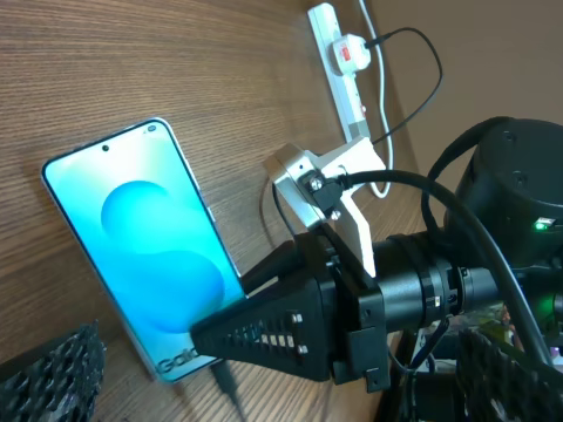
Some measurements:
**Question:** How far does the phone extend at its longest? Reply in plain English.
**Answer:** Looks like 0.140m.

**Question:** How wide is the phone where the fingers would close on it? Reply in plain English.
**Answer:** Approximately 0.063m.

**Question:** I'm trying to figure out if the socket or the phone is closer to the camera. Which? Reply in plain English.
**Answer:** The nearer one is the phone.

